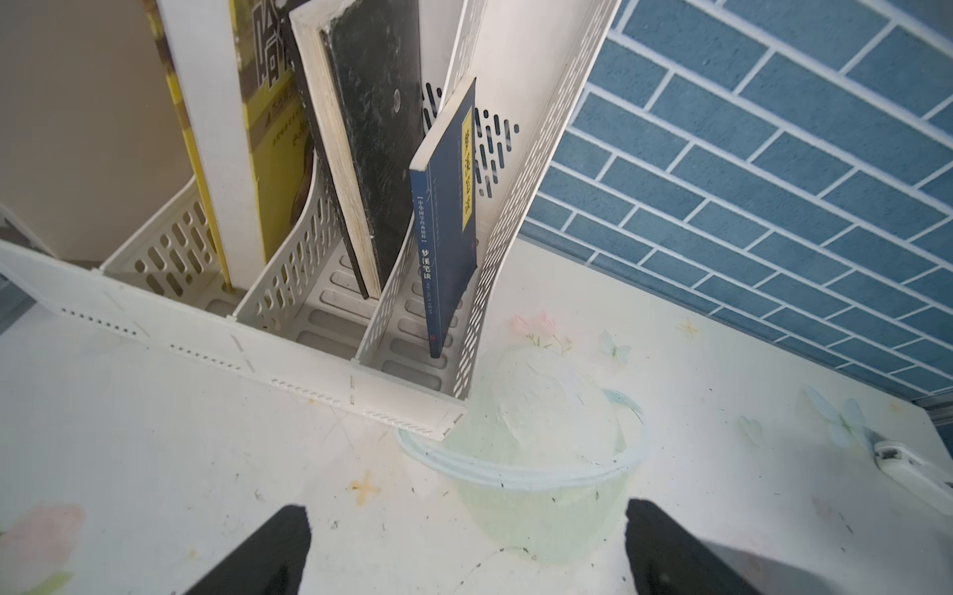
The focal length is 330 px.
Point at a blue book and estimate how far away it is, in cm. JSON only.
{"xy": [442, 164], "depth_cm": 21.2}
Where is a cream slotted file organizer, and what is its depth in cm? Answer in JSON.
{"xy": [279, 350], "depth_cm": 22.4}
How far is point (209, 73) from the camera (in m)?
0.15
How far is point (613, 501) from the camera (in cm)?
32.0
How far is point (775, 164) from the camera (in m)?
0.35
